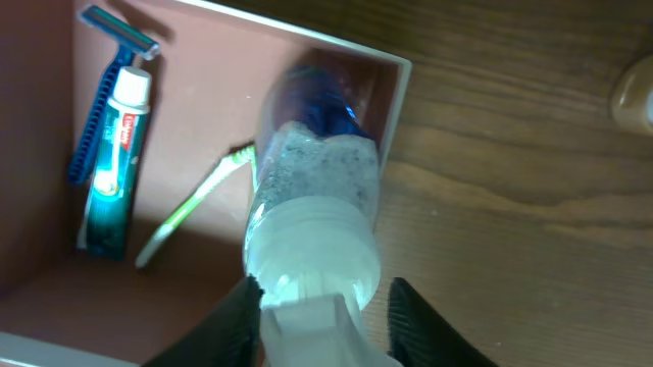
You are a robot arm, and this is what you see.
<question>After the wrist spins the camera half a turn around its viewing axis, where would the blue razor at column 135, row 42 be relative to the green toothbrush at column 243, row 157: left or right?</question>
<answer>Right</answer>
<question>If the blue razor at column 135, row 42 is tapped gently on its right side as the camera sees it, so it shifts a bit, are the green toothbrush at column 243, row 157 and the blue razor at column 135, row 42 closer together or further apart afterwards?</question>
<answer>Further apart</answer>
